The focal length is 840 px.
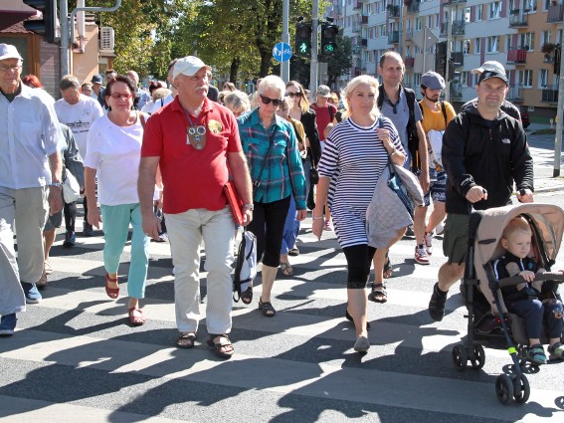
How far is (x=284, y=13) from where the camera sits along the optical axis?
1001 inches

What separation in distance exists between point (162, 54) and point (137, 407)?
58.2 meters

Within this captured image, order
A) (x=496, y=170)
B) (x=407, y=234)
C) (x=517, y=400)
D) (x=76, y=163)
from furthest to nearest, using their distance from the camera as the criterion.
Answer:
1. (x=407, y=234)
2. (x=76, y=163)
3. (x=496, y=170)
4. (x=517, y=400)

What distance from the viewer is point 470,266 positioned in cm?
555

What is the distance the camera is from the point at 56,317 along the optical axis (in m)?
6.89

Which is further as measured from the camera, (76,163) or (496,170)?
(76,163)

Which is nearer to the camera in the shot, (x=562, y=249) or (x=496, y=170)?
(x=496, y=170)

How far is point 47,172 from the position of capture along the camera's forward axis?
263 inches

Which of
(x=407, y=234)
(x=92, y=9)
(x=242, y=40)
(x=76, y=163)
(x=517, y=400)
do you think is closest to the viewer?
(x=517, y=400)

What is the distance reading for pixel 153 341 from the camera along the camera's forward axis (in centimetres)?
625

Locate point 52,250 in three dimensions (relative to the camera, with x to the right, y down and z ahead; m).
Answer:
(-2.67, 0.45, 9.72)

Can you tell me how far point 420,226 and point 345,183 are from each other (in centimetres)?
317

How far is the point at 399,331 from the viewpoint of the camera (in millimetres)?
6654

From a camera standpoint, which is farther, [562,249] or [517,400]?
[562,249]

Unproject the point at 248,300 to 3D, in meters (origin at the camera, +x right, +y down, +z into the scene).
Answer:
(-0.30, 0.79, 7.43)

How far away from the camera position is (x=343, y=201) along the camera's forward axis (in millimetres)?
6217

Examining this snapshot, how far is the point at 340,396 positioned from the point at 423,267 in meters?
4.29

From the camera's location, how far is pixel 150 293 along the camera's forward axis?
7.85 metres

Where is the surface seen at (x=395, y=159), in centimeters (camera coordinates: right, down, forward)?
(85, -39, 626)

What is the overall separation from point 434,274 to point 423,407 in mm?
3981

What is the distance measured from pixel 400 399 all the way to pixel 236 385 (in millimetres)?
1039

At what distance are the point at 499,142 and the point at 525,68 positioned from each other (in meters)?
63.3

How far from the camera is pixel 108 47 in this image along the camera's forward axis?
30628 millimetres
